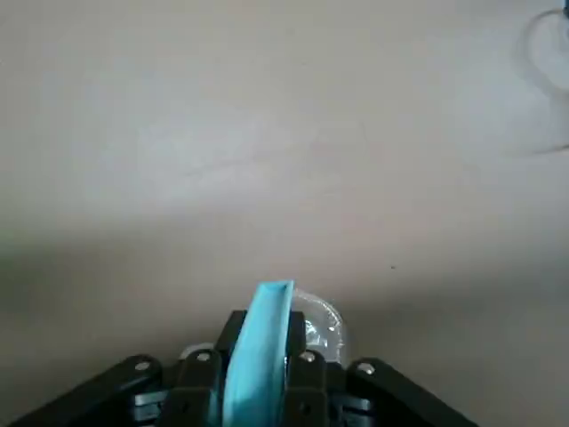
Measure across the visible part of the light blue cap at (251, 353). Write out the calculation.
Actual size ≈ 1.8 cm
Edge pixels: (232, 351), (285, 357)
Size in the image = √((285 − 232)² + (357 − 351)²) = 53 px
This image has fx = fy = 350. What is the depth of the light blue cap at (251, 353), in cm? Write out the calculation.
Distance = focal length × actual size / size in the image = 350 × 1.8 / 53 = 11.9 cm
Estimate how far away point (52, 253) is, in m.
0.48
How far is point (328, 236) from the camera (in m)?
0.45
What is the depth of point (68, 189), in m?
0.48
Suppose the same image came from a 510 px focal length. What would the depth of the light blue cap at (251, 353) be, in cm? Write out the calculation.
Distance = focal length × actual size / size in the image = 510 × 1.8 / 53 = 17.3 cm
